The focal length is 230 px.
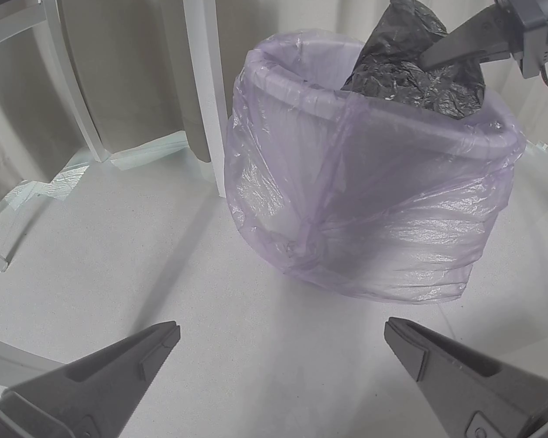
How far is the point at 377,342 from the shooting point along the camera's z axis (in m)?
0.24

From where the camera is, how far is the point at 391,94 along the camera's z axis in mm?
140

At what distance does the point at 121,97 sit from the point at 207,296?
1.366ft

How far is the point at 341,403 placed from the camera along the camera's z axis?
0.650 ft

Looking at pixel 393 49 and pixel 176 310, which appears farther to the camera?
pixel 176 310

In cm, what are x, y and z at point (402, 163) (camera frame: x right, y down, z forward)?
(6.2, -2.6, 9.7)

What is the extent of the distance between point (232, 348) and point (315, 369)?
0.317 feet

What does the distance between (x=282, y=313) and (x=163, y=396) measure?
0.17 metres

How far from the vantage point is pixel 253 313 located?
0.871 ft

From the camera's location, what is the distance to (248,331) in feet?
0.82

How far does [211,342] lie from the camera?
0.24 metres

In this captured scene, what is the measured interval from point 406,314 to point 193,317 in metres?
0.28

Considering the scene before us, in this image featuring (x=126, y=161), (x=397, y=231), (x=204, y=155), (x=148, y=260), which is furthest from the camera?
(x=126, y=161)

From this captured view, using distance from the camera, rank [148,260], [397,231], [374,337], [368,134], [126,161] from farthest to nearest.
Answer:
[126,161], [148,260], [374,337], [397,231], [368,134]

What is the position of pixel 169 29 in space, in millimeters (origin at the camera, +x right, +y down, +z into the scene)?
(-152, -272, 247)

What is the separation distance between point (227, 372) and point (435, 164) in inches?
10.60

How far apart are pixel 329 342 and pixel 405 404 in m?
0.12

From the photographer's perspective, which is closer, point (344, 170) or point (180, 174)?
point (344, 170)

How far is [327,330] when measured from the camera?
9.94 inches

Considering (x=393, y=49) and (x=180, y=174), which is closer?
(x=393, y=49)

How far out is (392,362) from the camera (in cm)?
22.4

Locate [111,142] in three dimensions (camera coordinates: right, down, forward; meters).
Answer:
(-0.366, -0.170, 0.428)

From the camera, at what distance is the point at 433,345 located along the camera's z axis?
2.21 inches
